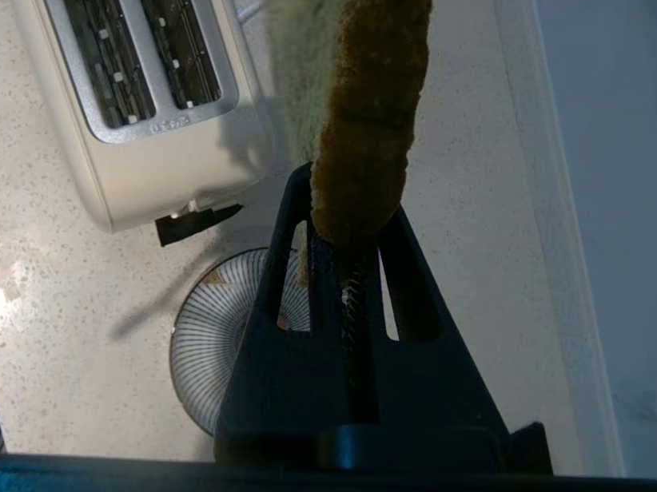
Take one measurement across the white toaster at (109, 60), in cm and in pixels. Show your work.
Real size ≈ 12.4 cm
Opposite edges: (40, 83), (236, 19)
Size in the image = sqrt((236 - 40)^2 + (83 - 19)^2) = 206 px
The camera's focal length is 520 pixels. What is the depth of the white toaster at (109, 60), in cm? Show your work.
Distance = focal length * real size / size in the image = 520 * 12.4 / 206 = 31.3 cm
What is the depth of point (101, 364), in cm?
44.7
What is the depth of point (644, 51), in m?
0.486
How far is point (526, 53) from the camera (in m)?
0.591
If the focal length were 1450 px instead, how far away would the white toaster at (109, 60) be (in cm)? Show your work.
Distance = focal length * real size / size in the image = 1450 * 12.4 / 206 = 87.3 cm
